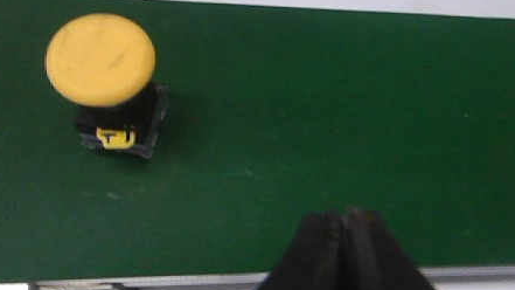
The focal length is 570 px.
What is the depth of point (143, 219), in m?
0.268
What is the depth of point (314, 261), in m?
0.097
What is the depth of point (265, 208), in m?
0.280
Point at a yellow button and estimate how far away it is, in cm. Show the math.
Position in the image: (101, 54)
Opposite edges: (100, 14), (100, 105)
Apparent size = 105 - 14 = 91 px
Real size: about 3.6 cm
Distance = focal length * real size / apparent size = 570 * 3.6 / 91 = 22.5 cm
